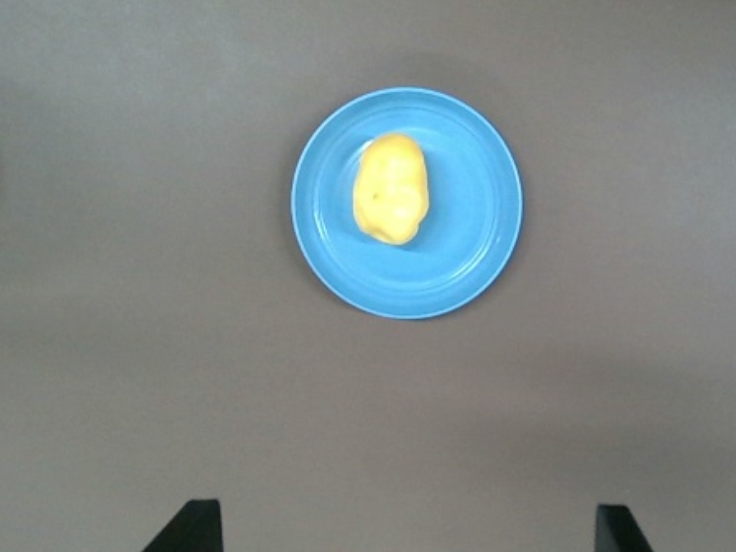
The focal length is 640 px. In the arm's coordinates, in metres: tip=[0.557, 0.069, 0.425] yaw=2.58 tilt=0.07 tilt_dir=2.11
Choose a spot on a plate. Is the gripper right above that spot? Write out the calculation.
Plate: pixel (427, 276)
Going straight down, the gripper lands at: (411, 287)
Gap right in the picture ~ 0.015 m
Gap up in the picture ~ 0.008 m
Picture right, in the arm's axes = (cos(yaw), sin(yaw)) = (cos(2.58), sin(2.58)) = (-0.846, 0.533)
Picture up, in the arm's axes = (-sin(yaw), cos(yaw)) = (-0.533, -0.846)
Move = gap right * picture right + gap up * picture up = 0.015 * (-0.846, 0.533) + 0.008 * (-0.533, -0.846) = (-0.017, 0.001) m
New position = tip + move = (0.557, 0.069) + (-0.017, 0.001) = (0.540, 0.070) m
Length of the move = sqrt((-0.017)**2 + 0.001**2) = 0.017 m
Lined up (within 0.02 m)? 0.017 < 0.02, so yes
